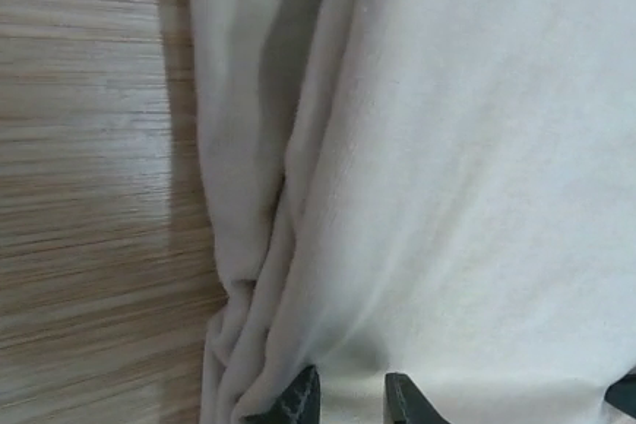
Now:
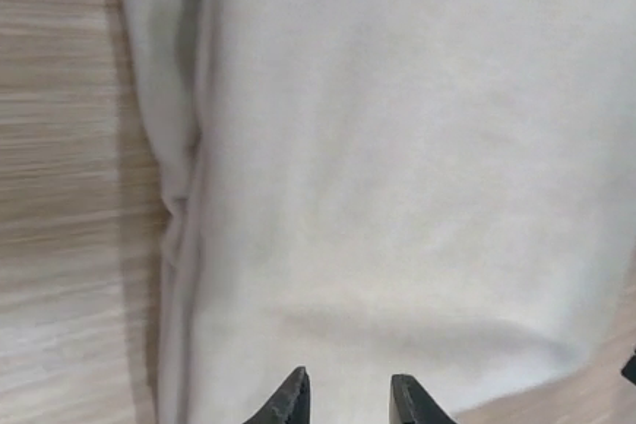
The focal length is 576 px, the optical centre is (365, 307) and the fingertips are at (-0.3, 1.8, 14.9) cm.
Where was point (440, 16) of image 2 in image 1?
[596, 41]
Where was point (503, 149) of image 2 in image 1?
[622, 202]
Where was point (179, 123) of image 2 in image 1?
[257, 179]
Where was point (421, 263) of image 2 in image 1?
[513, 337]
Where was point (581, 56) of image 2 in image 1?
out of view
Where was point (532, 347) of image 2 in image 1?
[600, 408]
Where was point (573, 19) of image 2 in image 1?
out of view
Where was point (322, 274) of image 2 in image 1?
[409, 360]
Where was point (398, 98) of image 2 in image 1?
[532, 147]
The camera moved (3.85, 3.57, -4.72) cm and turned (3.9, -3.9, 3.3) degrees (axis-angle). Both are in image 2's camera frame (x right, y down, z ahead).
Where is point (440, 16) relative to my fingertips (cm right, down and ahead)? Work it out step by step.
Same point in image 1: (596, 41)
Lens distortion: small
Corrected for the turn = (596, 41) rotated by (-3.9, 3.9, -3.3) degrees = (620, 67)
Parallax in x = 620 − 440 = 180 px
Pixels from centre = 620 − 365 = 255 px
Depth = (focal length × move right − pixels from centre × move ahead) / parallax = (576 × 3.85 − 255 × (-4.72)) / 180 = (2217.6 − (-1203.6)) / 180 = 3421.2 / 180 = 19.0 cm
Right of the camera = (x − centre x) × depth / focal length = (440 − 365) × 19.0 / 576 = 2.5 cm
Down from the camera = (y − centre y) × depth / focal length = (16 − 307) × 19.0 / 576 = -9.6 cm
Offset = (right, down, depth) − fingertips = (2.5, -9.6, 19.0) − (-0.3, 1.8, 14.9) = (2.8, -11.4, 4.1) cm
Between the fingers? no
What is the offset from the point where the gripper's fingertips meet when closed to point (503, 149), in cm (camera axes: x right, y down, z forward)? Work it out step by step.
Same point in image 1: (622, 202)
Lens distortion: small
Corrected for the turn = (622, 202) rotated by (-3.9, 3.9, -3.3) degrees = (662, 223)
Parallax in x = 662 − 503 = 159 px
Pixels from centre = 662 − 365 = 297 px
Depth = (focal length × move right − pixels from centre × move ahead) / parallax = (576 × 3.85 − 297 × (-4.72)) / 159 = (2217.6 − (-1401.84)) / 159 = 3619.44 / 159 = 22.8 cm
Right of the camera = (x − centre x) × depth / focal length = (503 − 365) × 22.8 / 576 = 5.5 cm
Down from the camera = (y − centre y) × depth / focal length = (149 − 307) × 22.8 / 576 = -6.3 cm
Offset = (right, down, depth) − fingertips = (5.5, -6.3, 22.8) − (-0.3, 1.8, 14.9) = (5.8, -8.1, 7.9) cm
Between the fingers? no
